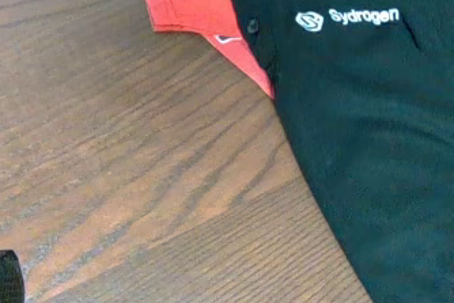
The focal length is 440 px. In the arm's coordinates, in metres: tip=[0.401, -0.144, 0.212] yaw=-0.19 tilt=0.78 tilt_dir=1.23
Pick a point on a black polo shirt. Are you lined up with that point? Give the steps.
Black polo shirt: at (408, 40)
Spot straight below the gripper: (188, 282)
Gap right in the picture ≈ 0.170 m
Gap up in the picture ≈ 0.185 m
Picture right, in the arm's axes = (cos(yaw), sin(yaw)) = (cos(-0.19), sin(-0.19)) = (0.982, -0.189)
Picture up, in the arm's axes = (-sin(yaw), cos(yaw)) = (0.189, 0.982)
Move = gap right · picture right + gap up · picture up = 0.170 · (0.982, -0.189) + 0.185 · (0.189, 0.982) = (0.202, 0.150) m
Target = tip + move = (0.401, -0.144) + (0.202, 0.150) = (0.603, 0.006) m
Length of the move = √(0.202² + 0.150²) = 0.252 m
Lined up (within 0.02 m)? 0.252 ≥ 0.02, so no
